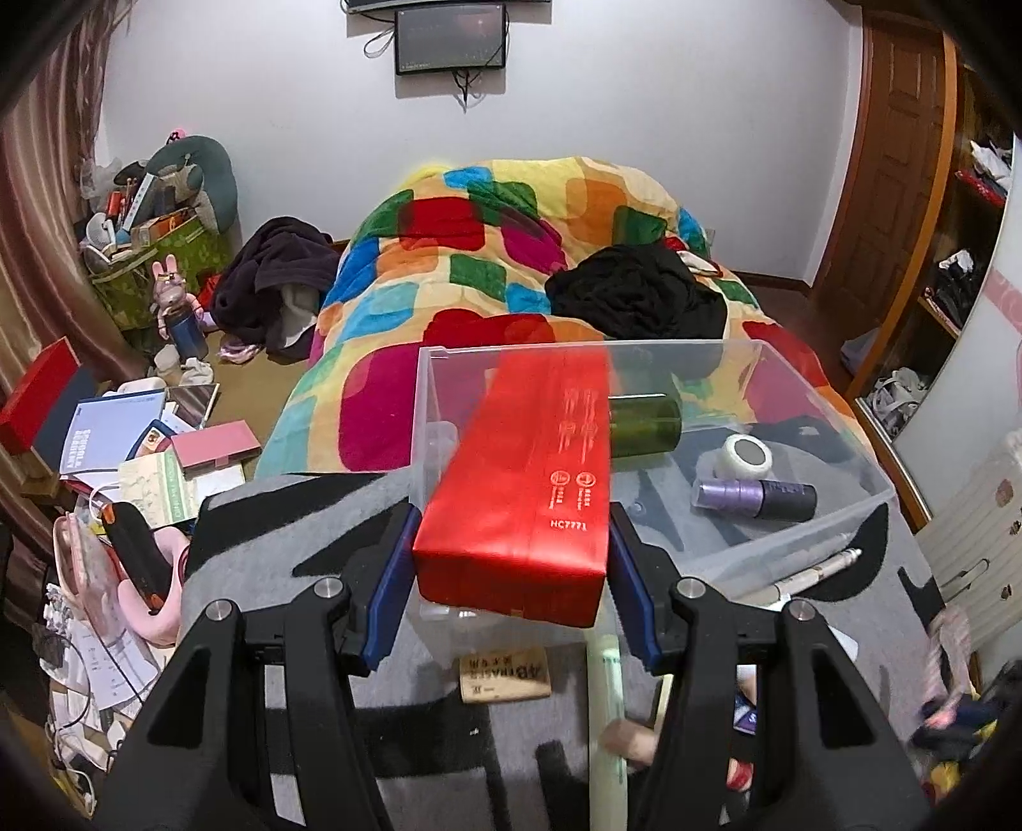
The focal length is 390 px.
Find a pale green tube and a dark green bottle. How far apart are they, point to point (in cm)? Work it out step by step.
Pale green tube: pixel (602, 718), depth ≈ 12.8 cm
Dark green bottle: pixel (646, 426), depth ≈ 24.3 cm
Offset in the image plane ≈ 13.2 cm
Depth offset = 24.3 - 12.8 = 11.5 cm
Straight-line distance = sqrt(offset in the image plane^2 + depth offset^2) = sqrt(13.2^2 + 11.5^2) = 17.5 cm
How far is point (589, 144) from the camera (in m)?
1.330
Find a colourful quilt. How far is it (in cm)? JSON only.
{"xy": [511, 256], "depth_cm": 67.2}
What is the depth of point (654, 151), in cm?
135.7
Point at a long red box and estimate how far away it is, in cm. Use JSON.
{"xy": [537, 473], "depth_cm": 12.0}
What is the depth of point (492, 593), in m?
0.102
